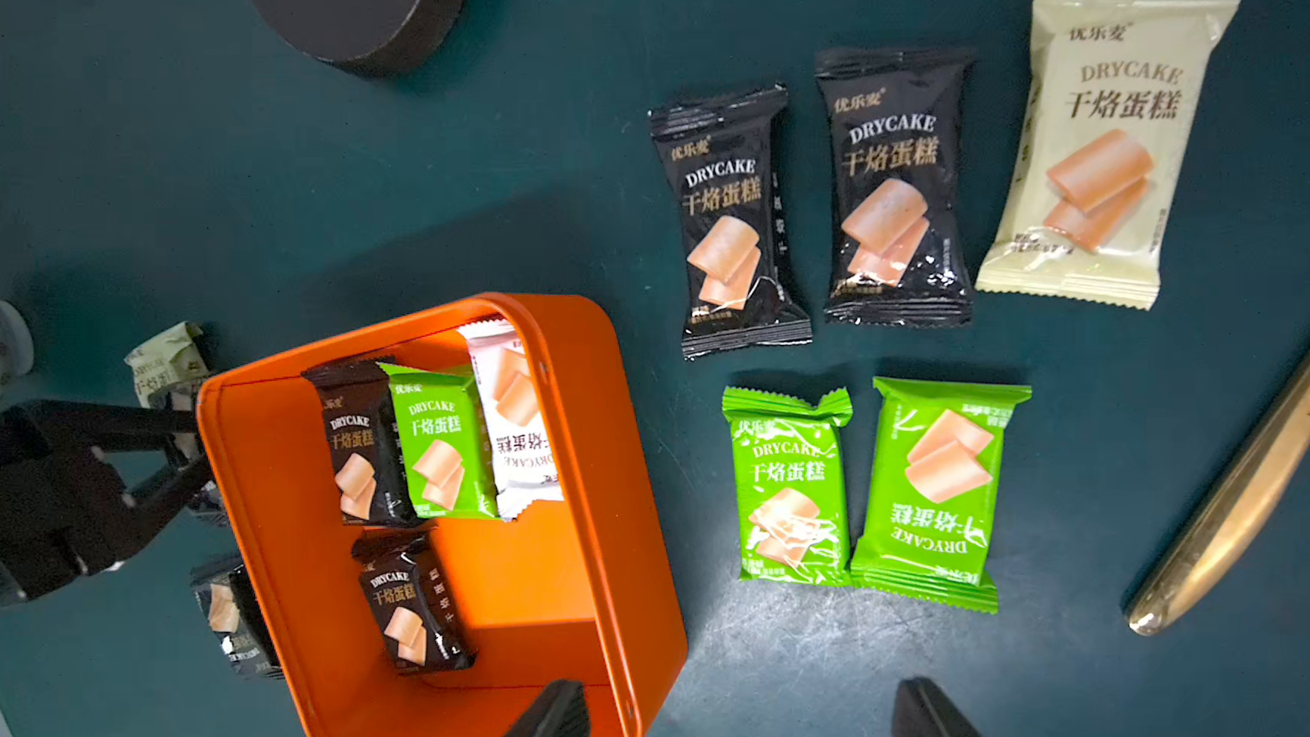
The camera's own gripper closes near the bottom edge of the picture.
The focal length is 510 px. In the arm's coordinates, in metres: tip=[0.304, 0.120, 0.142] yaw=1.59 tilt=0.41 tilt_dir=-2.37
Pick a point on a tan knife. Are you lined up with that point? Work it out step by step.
Tan knife: pixel (1233, 513)
Going straight down, the gripper lands at: (817, 515)
Gap right in the image: about 0.140 m
Gap up in the image: about 0.012 m
Image right, in the arm's axes = (cos(yaw), sin(yaw)) = (cos(1.59), sin(1.59)) = (-0.019, 1.000)
Image up, in the arm's axes = (-sin(yaw), cos(yaw)) = (-1.000, -0.019)
Move = gap right * image right + gap up * image up = 0.140 * (-0.019, 1.000) + 0.012 * (-1.000, -0.019) = (-0.015, 0.140) m
Target = tip + move = (0.304, 0.120) + (-0.015, 0.140) = (0.289, 0.260) m
Length of the move = sqrt((-0.015)^2 + 0.140^2) = 0.141 m
Lined up (within 0.02 m)? 0.141 >= 0.02, so no
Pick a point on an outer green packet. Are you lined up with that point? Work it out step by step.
Outer green packet: pixel (784, 433)
Going straight down, the gripper lands at: (817, 515)
Gap right in the image: about -0.013 m
Gap up in the image: about 0.031 m
Image right, in the arm's axes = (cos(yaw), sin(yaw)) = (cos(1.59), sin(1.59)) = (-0.019, 1.000)
Image up, in the arm's axes = (-sin(yaw), cos(yaw)) = (-1.000, -0.019)
Move = gap right * image right + gap up * image up = -0.013 * (-0.019, 1.000) + 0.031 * (-1.000, -0.019) = (-0.031, -0.014) m
Target = tip + move = (0.304, 0.120) + (-0.031, -0.014) = (0.273, 0.106) m
Length of the move = sqrt((-0.031)^2 + (-0.014)^2) = 0.034 m
Lined up (within 0.02 m)? 0.034 >= 0.02, so no
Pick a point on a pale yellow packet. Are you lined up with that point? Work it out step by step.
Pale yellow packet: pixel (1122, 40)
Going straight down, the gripper lands at: (817, 515)
Gap right in the image: about 0.087 m
Gap up in the image: about 0.150 m
Image right, in the arm's axes = (cos(yaw), sin(yaw)) = (cos(1.59), sin(1.59)) = (-0.019, 1.000)
Image up, in the arm's axes = (-sin(yaw), cos(yaw)) = (-1.000, -0.019)
Move = gap right * image right + gap up * image up = 0.087 * (-0.019, 1.000) + 0.150 * (-1.000, -0.019) = (-0.152, 0.084) m
Target = tip + move = (0.304, 0.120) + (-0.152, 0.084) = (0.152, 0.204) m
Length of the move = sqrt((-0.152)^2 + 0.084^2) = 0.174 m
Lined up (within 0.02 m)? 0.174 >= 0.02, so no
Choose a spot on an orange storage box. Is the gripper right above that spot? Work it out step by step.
Orange storage box: pixel (557, 579)
Going straight down, the gripper lands at: (817, 515)
Gap right in the image: about -0.134 m
Gap up in the image: about -0.050 m
Image right, in the arm's axes = (cos(yaw), sin(yaw)) = (cos(1.59), sin(1.59)) = (-0.019, 1.000)
Image up, in the arm's axes = (-sin(yaw), cos(yaw)) = (-1.000, -0.019)
Move = gap right * image right + gap up * image up = -0.134 * (-0.019, 1.000) + (-0.050) * (-1.000, -0.019) = (0.053, -0.133) m
Target = tip + move = (0.304, 0.120) + (0.053, -0.133) = (0.357, -0.013) m
Length of the move = sqrt(0.053^2 + (-0.133)^2) = 0.143 m
Lined up (within 0.02 m)? 0.143 >= 0.02, so no
